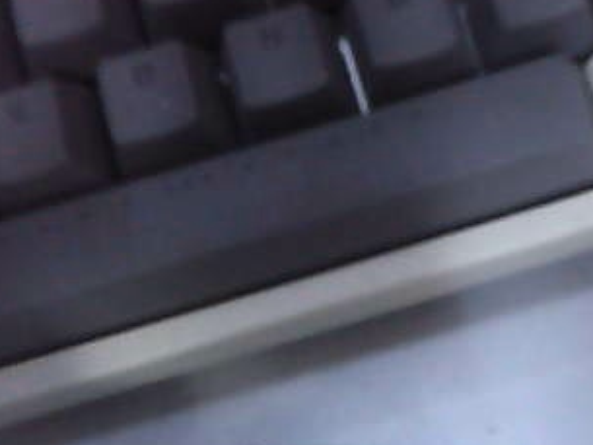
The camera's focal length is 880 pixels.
Tell me the distance from the camera to point (582,313). [inches] Reply in plain English.
Answer: Looking through the camera, point (582,313) is about 5.7 inches away.
Between point (135,171) and point (210,228), how far is it? [inches] Reply in plain English.
Answer: The distance of point (210,228) from point (135,171) is about 0.7 inches.
Find the depth of point (214,125). [inches] Reply in plain English.
Answer: The z-distance from the camera to point (214,125) is 5.3 inches.
Check whether the distance from the camera to point (96,20) exceeds 11 inches. (yes/no)
Answer: no
How far is point (20,228) from point (214,125)? [inches] Reply in plain English.
Answer: Measured point to point, point (20,228) and point (214,125) are 1.2 inches apart.
